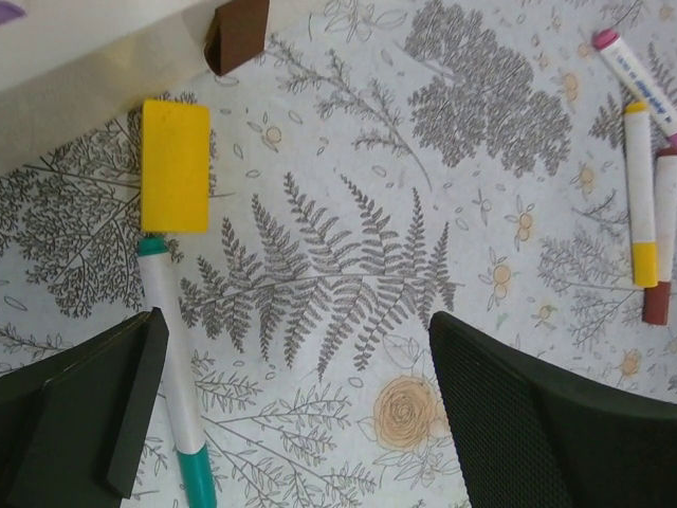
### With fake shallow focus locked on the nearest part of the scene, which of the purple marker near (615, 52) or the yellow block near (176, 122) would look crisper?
The yellow block.

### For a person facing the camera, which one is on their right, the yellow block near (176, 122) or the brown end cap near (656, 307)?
The yellow block.

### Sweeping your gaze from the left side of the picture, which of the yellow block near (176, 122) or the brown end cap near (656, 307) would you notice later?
The brown end cap.

